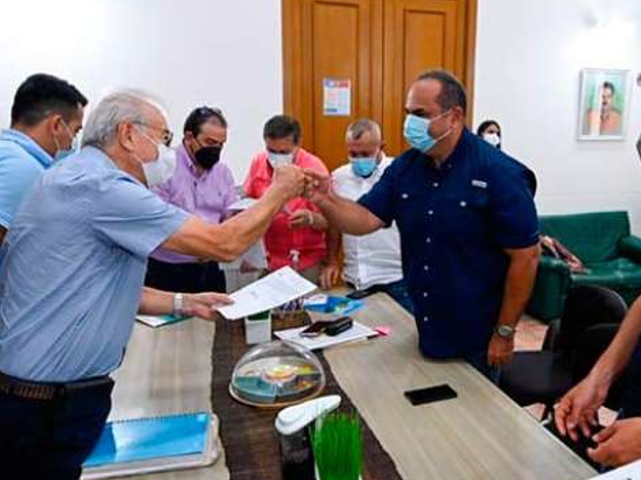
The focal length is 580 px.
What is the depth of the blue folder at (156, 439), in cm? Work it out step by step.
Opposite edges: (95, 445), (207, 430)
Actual span parallel to the image plane: about 25.7 cm
Span in the image = sqrt((207 - 95)^2 + (445 - 430)^2) = 113 px
Depth = focal length * actual span / span in the image = 580 * 25.7 / 113 = 131.9 cm
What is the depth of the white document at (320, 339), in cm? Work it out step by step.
Opposite edges: (280, 339), (376, 330)
Actual span parallel to the image plane: about 32.7 cm
Span in the image = sqrt((376 - 280)^2 + (339 - 330)^2) = 96 px
Depth = focal length * actual span / span in the image = 580 * 32.7 / 96 = 197.6 cm
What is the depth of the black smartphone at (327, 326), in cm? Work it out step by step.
Opposite edges: (301, 332), (353, 323)
Actual span parallel to the image plane: about 18.3 cm
Span in the image = sqrt((353 - 301)^2 + (332 - 323)^2) = 53 px
Depth = focal length * actual span / span in the image = 580 * 18.3 / 53 = 200.3 cm
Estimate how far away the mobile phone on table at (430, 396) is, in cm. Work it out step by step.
Opposite edges: (406, 398), (455, 390)
Actual span parallel to the image plane: about 13.7 cm
Span in the image = sqrt((455 - 406)^2 + (398 - 390)^2) = 50 px
Depth = focal length * actual span / span in the image = 580 * 13.7 / 50 = 158.9 cm
